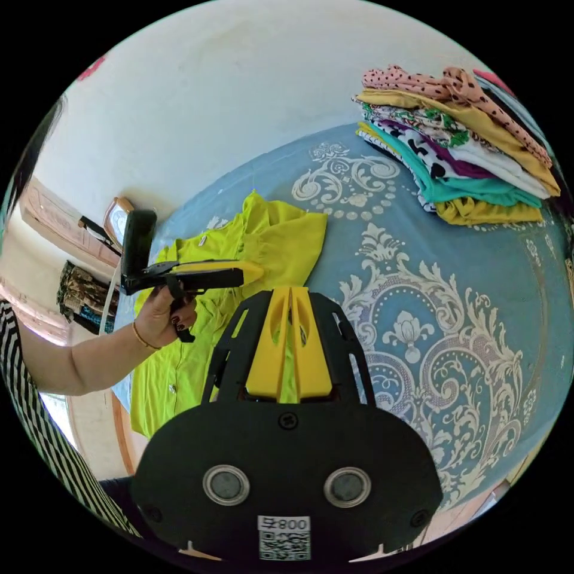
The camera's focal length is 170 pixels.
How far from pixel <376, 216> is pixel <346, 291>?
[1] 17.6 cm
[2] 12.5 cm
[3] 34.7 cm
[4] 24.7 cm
1
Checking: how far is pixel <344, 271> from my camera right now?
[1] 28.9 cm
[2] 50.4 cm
1
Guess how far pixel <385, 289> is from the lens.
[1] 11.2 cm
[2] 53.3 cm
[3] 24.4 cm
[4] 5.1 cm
3
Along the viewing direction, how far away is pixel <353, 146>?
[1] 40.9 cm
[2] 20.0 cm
1
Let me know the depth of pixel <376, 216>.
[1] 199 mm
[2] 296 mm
2
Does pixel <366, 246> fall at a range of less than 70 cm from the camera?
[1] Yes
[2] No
1
